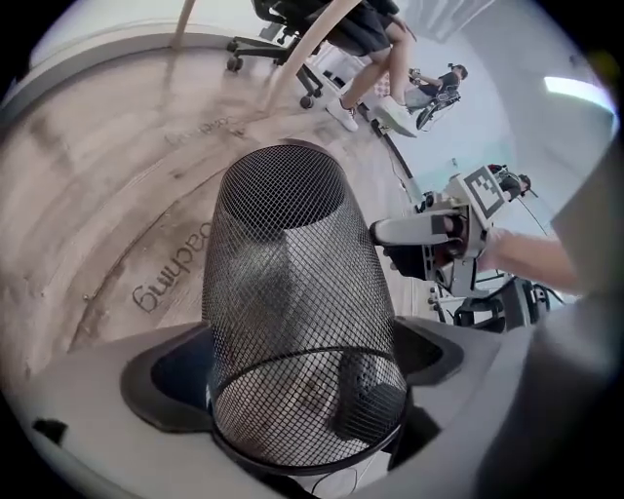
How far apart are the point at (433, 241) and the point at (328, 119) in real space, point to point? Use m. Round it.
I get 0.97 meters.

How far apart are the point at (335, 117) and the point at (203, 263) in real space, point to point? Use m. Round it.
I get 1.14 meters.

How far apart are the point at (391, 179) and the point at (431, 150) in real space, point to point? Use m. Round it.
I get 2.04 meters.

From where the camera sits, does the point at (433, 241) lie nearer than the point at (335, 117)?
Yep.

